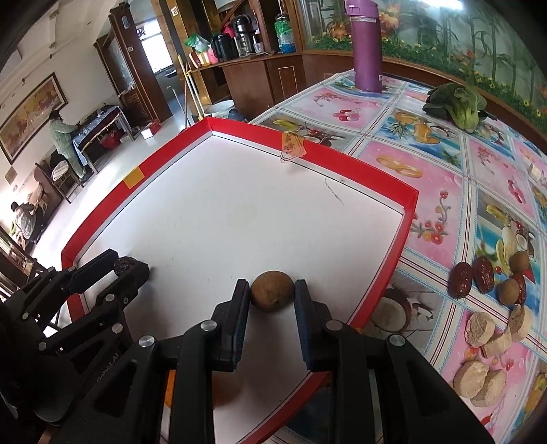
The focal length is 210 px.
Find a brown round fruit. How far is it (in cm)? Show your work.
Pixel: (272, 290)
Endpoints: (272, 271), (272, 311)
Size in the image = 311 - 271 = 40 px
Physical size ≈ 2.3 cm
Distance = focal length · physical size / size in the image = 210 · 2.3 / 40 = 12.1 cm
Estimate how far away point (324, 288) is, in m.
0.128
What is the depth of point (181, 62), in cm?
129.9
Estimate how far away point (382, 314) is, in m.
0.114
